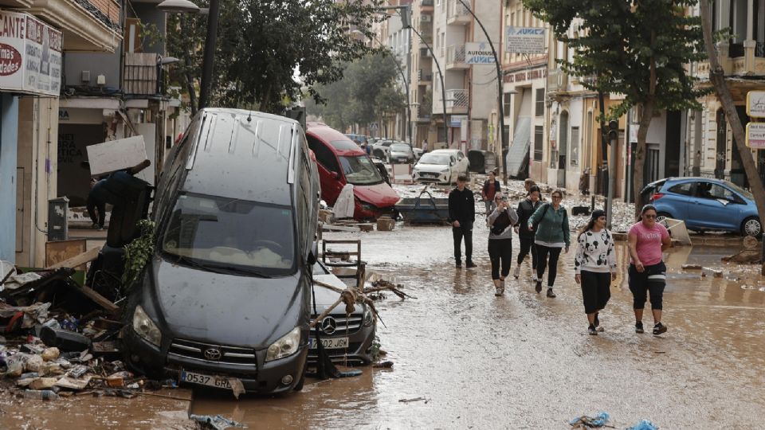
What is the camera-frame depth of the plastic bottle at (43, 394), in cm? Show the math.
Edges: (24, 394), (58, 395)
Actual size across the line of sight ≈ 27.5 cm
Apparent size = √((58 - 24)² + (395 - 394)²) = 34 px
Focal length ≈ 1150 px
Distance = focal length · actual size / apparent size = 1150 · 27.5 / 34 = 930.1 cm
